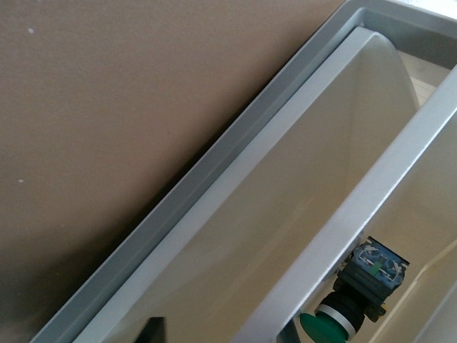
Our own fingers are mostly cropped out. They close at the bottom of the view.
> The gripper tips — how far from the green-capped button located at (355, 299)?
101 mm.
